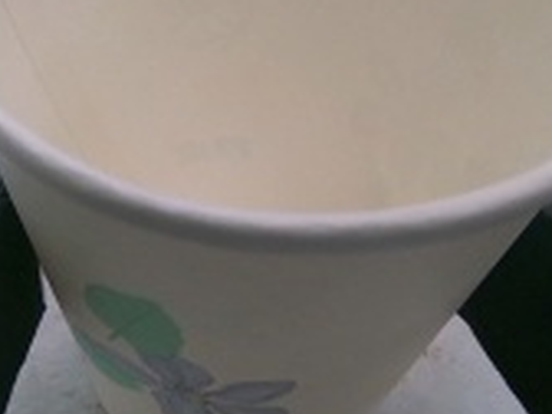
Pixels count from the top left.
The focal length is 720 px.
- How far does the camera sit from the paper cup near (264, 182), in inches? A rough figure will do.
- 4 inches
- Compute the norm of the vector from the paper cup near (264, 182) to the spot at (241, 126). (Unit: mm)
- 11 millimeters
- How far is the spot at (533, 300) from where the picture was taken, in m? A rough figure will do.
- 0.09 meters
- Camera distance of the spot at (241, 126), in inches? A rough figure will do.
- 4 inches
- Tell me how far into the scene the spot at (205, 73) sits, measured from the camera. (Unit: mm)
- 99 millimeters
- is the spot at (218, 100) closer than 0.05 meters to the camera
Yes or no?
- no
